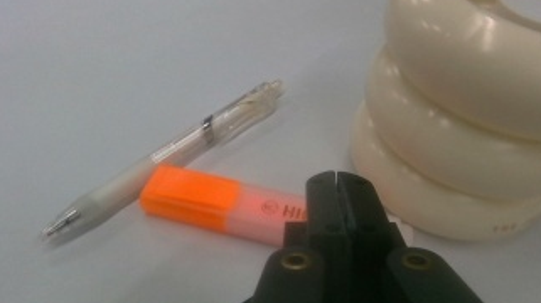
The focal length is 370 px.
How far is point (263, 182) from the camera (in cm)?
18.8
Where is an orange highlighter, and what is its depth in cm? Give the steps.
Pixel: (224, 202)
Opposite edges: (216, 232), (229, 179)
Size in pixels = √((229 − 216)² + (232 − 179)²) = 55 px
Physical size ≈ 2.4 cm
Distance = focal length × physical size / size in pixels = 370 × 2.4 / 55 = 16.1 cm
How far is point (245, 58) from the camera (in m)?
0.255
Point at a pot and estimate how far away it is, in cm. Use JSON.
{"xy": [489, 111], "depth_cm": 12.0}
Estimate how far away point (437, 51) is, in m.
0.120
